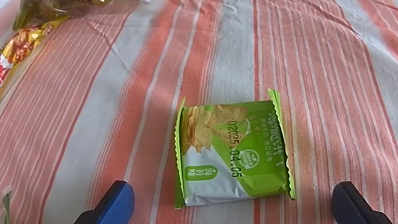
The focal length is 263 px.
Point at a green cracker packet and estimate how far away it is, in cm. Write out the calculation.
Position in the image: (230, 147)
Edges: (176, 157), (285, 148)
Apparent span = sqrt((285 - 176)^2 + (157 - 148)^2) = 109 px
Actual span: about 4.9 cm
Depth = focal length * actual span / apparent span = 263 * 4.9 / 109 = 11.8 cm
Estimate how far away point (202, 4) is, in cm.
21.0
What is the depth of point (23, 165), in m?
0.12
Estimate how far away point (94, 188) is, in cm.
11.6
